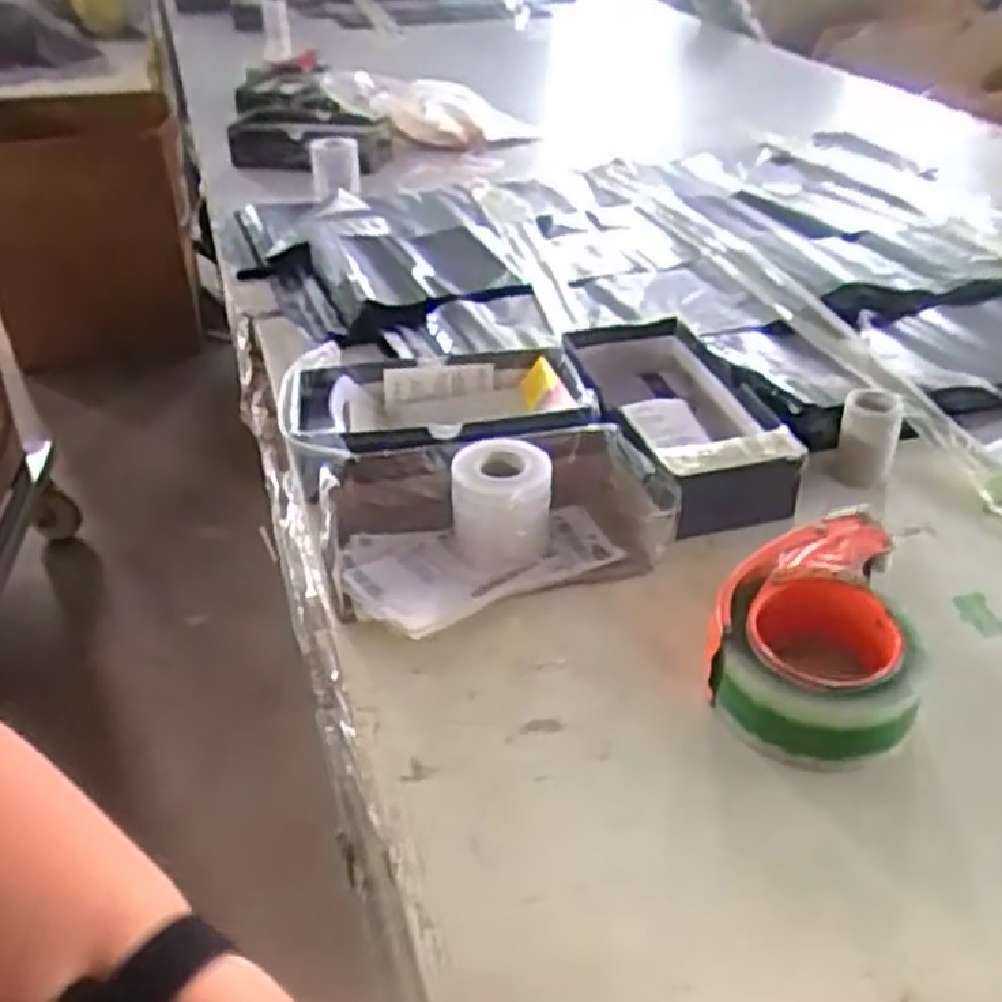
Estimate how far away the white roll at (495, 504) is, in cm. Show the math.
Opposite edges: (498, 438), (498, 570)
True size ≈ 8.9 cm
Size in pixels = 570 − 438 = 132 px
Focal length ≈ 1040 px
Depth = focal length × true size ÷ size in pixels = 1040 × 8.9 ÷ 132 = 70.1 cm
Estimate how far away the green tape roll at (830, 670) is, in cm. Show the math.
Opposite edges: (710, 675), (923, 675)
True size ≈ 11.6 cm
Size in pixels = 923 − 710 = 213 px
Depth = focal length × true size ÷ size in pixels = 1040 × 11.6 ÷ 213 = 56.6 cm
